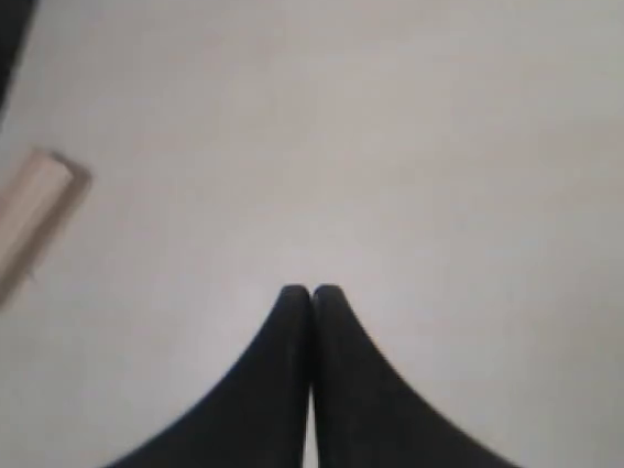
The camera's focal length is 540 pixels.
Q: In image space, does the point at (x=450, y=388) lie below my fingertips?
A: yes
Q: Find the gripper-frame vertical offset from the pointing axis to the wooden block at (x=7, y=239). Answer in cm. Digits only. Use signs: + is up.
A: -9.8
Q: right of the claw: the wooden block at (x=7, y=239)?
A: no
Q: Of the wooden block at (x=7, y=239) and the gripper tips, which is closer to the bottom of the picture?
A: the gripper tips
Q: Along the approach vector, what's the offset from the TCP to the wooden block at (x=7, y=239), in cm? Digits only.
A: 23.5
